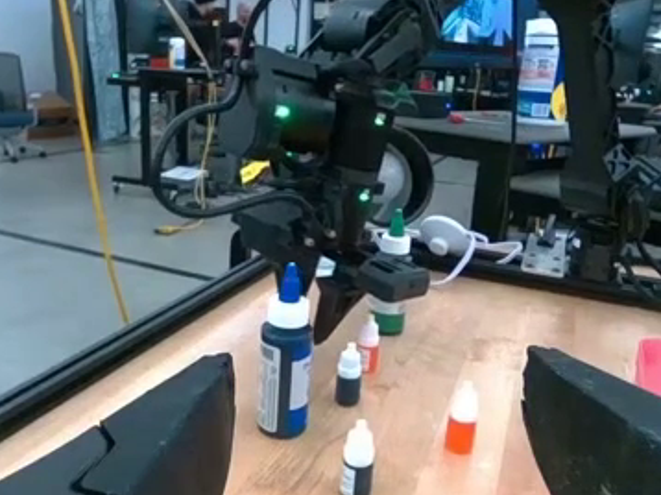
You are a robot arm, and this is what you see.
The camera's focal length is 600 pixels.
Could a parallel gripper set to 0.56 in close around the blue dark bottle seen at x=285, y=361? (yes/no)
No
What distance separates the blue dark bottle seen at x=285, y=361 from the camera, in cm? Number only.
38.4
